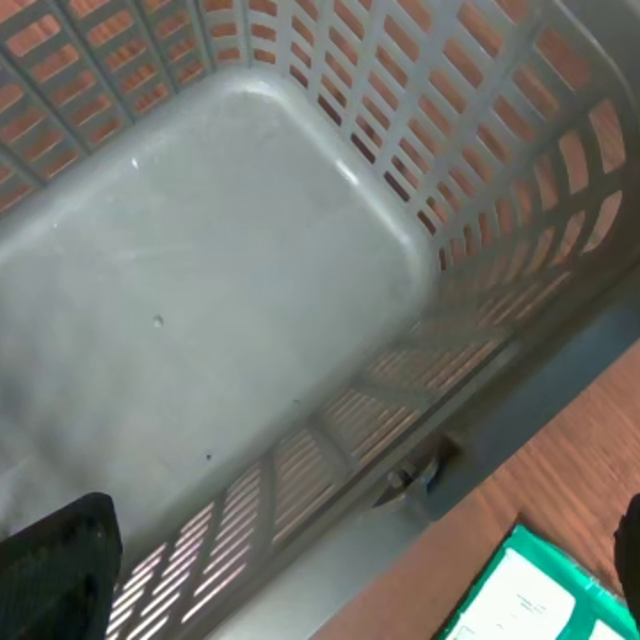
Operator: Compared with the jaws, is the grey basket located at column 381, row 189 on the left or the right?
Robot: With respect to the fingers, the grey basket located at column 381, row 189 is located on the right.
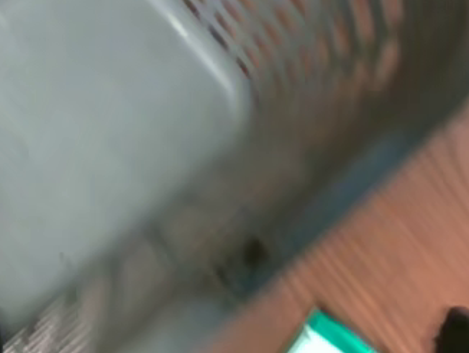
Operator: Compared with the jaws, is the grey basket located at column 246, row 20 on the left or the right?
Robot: With respect to the fingers, the grey basket located at column 246, row 20 is located on the right.
